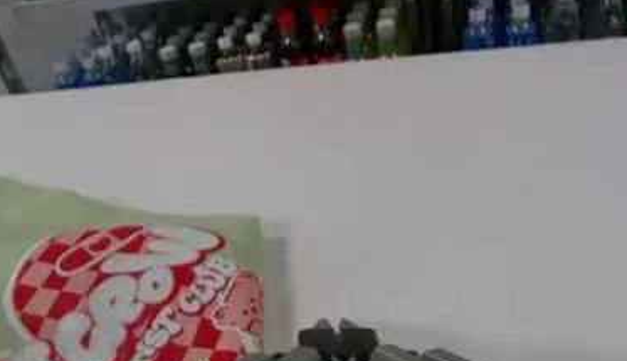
Which object has the greater depth, the spot at (521,252) or the spot at (323,187)?
spot at (323,187)
Which object has the greater depth, the spot at (379,54) or the spot at (542,79)?
spot at (379,54)
Which object has the greater depth, the spot at (162,163) or the spot at (594,173)?
spot at (162,163)
Along the viewing direction, how far away is the spot at (570,57), in cm?
39.9
